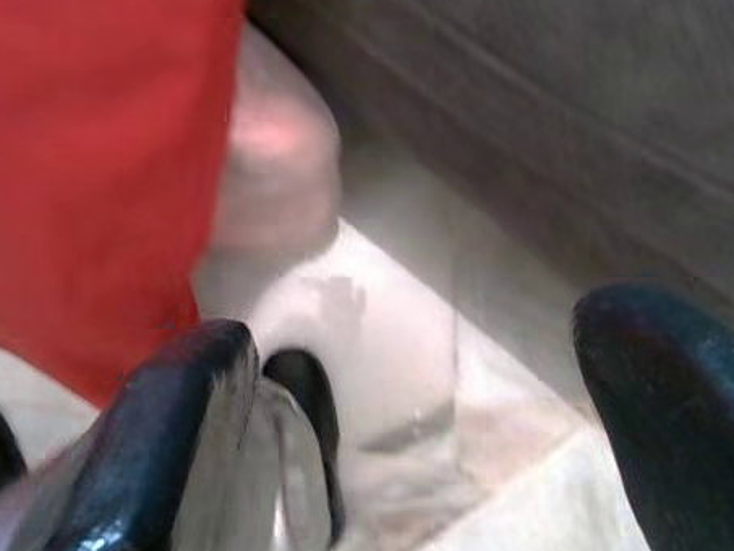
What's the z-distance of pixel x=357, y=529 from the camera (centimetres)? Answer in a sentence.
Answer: Pixel x=357, y=529 appears at a camera distance of 63.2 cm.
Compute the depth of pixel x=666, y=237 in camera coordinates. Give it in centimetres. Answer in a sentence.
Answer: From the viewpoint of this photo, pixel x=666, y=237 is 25.0 cm away.
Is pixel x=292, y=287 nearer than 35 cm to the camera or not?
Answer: No
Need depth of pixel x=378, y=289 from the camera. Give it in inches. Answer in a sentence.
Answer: From where the picture was taken, pixel x=378, y=289 is about 24.9 in away.
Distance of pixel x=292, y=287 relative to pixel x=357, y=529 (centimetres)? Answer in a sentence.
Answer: The distance of pixel x=357, y=529 from pixel x=292, y=287 is about 24.5 cm.
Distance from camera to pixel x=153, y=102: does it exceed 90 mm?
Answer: Yes
